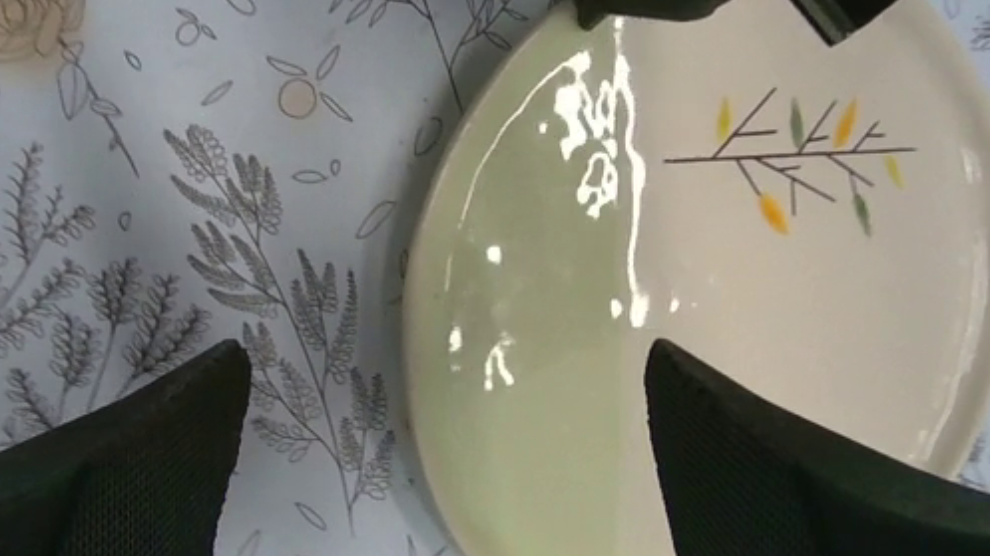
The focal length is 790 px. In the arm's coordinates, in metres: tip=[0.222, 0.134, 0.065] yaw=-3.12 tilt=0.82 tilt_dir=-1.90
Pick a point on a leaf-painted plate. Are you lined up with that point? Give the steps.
Leaf-painted plate: pixel (749, 192)
Going straight down, the gripper lands at: (372, 307)
Offset right in the picture ≈ 0.110 m
Offset up in the picture ≈ 0.029 m
Picture right, in the arm's axes = (cos(yaw), sin(yaw)) = (cos(-3.12), sin(-3.12)) = (-1.000, -0.022)
Picture up, in the arm's axes = (-sin(yaw), cos(yaw)) = (0.022, -1.000)
Move = offset right · picture right + offset up · picture up = 0.110 · (-1.000, -0.022) + 0.029 · (0.022, -1.000) = (-0.109, -0.031) m
New position = tip + move = (0.222, 0.134) + (-0.109, -0.031) = (0.113, 0.103) m
Distance to move = √((-0.109)² + (-0.031)²) = 0.113 m
Lined up (within 0.02 m)? 0.113 ≥ 0.02, so no
